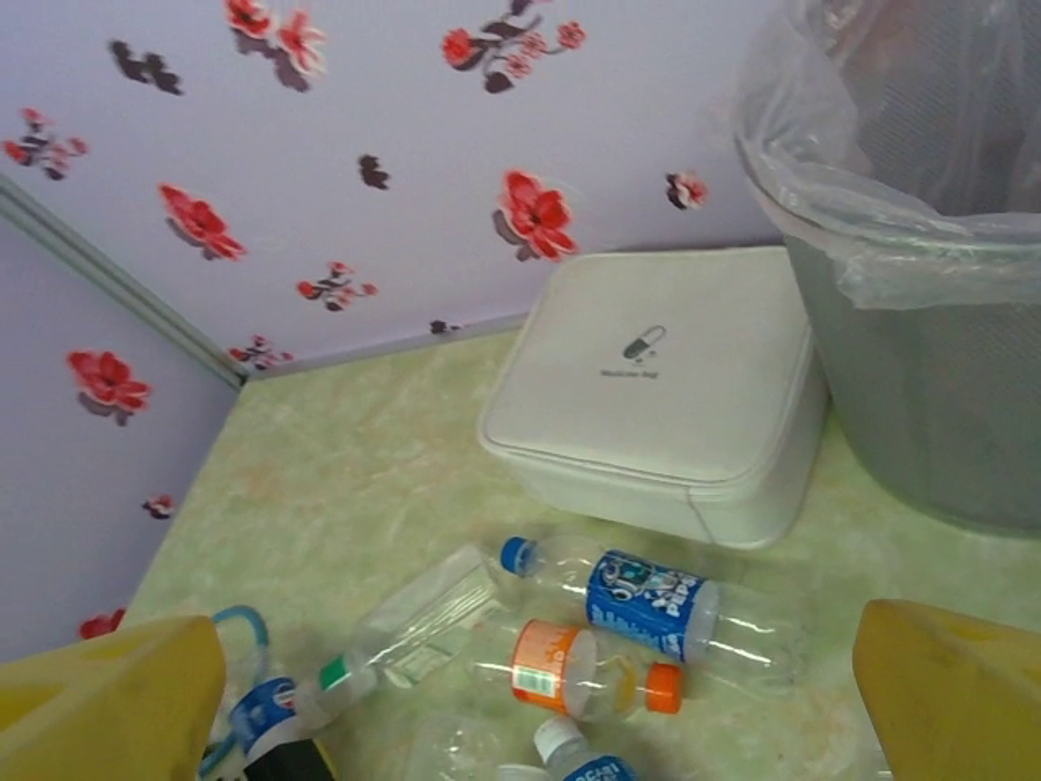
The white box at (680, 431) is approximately 262 mm in width.
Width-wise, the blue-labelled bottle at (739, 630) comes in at 53 mm.
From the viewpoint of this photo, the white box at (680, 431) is 452 mm away.
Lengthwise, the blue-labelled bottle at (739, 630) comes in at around 230 mm.
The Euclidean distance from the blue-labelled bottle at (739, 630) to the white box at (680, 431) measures 137 mm.
